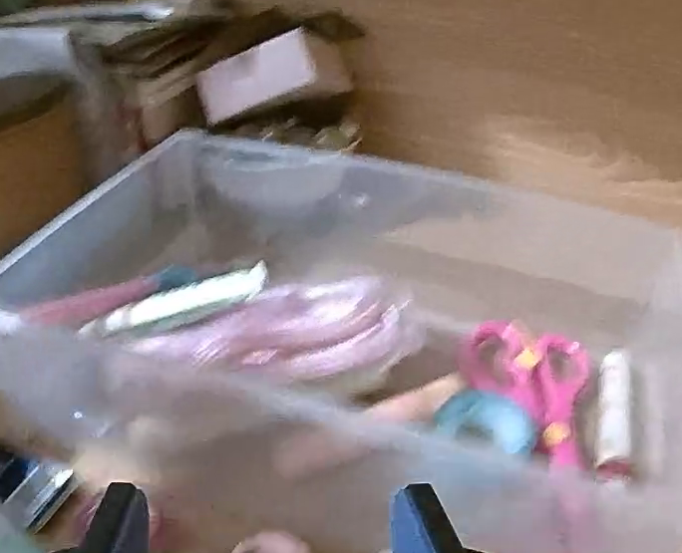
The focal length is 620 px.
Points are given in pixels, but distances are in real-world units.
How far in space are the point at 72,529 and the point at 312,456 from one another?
10.5 centimetres

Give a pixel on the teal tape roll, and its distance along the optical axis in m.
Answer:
[482,421], 0.230 m

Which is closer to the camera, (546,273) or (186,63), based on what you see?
(546,273)

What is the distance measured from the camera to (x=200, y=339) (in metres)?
0.222

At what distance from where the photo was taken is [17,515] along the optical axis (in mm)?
196

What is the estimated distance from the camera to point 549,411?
0.246 meters

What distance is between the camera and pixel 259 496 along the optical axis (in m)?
0.199

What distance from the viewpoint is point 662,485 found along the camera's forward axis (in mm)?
185

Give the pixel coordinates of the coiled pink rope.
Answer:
[307,327]

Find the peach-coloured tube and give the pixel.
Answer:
(412, 399)

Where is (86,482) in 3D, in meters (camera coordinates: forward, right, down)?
(0.221, -0.101, 0.081)

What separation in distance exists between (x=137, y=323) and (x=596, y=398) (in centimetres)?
20.9

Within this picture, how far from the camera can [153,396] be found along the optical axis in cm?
18.4

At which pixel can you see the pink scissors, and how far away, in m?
[536,377], 0.264 m

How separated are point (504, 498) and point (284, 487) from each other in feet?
0.237

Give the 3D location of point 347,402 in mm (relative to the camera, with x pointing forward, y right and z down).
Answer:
(245, 3, 50)

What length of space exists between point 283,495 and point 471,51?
0.295m

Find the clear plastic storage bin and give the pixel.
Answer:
(666, 387)

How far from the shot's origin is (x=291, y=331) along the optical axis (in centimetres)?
23.7

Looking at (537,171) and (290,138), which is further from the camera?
(537,171)

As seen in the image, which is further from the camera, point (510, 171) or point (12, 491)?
point (510, 171)

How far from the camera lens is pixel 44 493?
208mm
